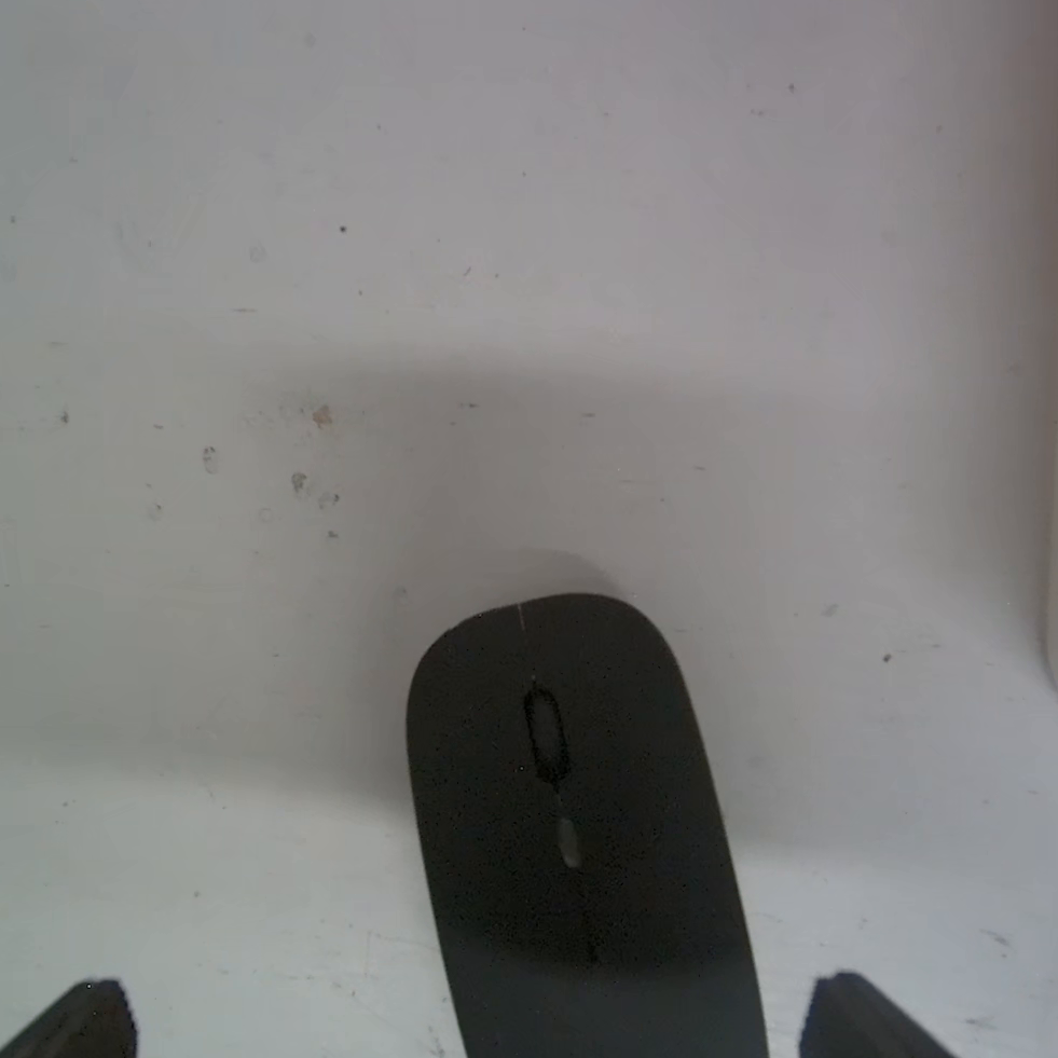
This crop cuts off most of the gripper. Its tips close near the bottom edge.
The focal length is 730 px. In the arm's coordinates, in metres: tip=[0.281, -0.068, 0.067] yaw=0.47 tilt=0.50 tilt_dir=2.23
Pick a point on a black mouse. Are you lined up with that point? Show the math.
Black mouse: pixel (573, 840)
Where the gripper would land: (498, 891)
Gap right in the picture ≈ 0.015 m
Gap up in the picture ≈ 0.009 m
Picture right, in the arm's axes = (cos(yaw), sin(yaw)) = (cos(0.47), sin(0.47)) = (0.892, 0.453)
Picture up, in the arm's axes = (-sin(yaw), cos(yaw)) = (-0.453, 0.892)
Move = gap right × picture right + gap up × picture up = 0.015 × (0.892, 0.453) + 0.009 × (-0.453, 0.892) = (0.009, 0.015) m
Target = tip + move = (0.281, -0.068) + (0.009, 0.015) = (0.290, -0.053) m
Length of the move = √(0.009² + 0.015²) = 0.017 m
Lined up (within 0.02 m)? 0.017 < 0.02, so yes
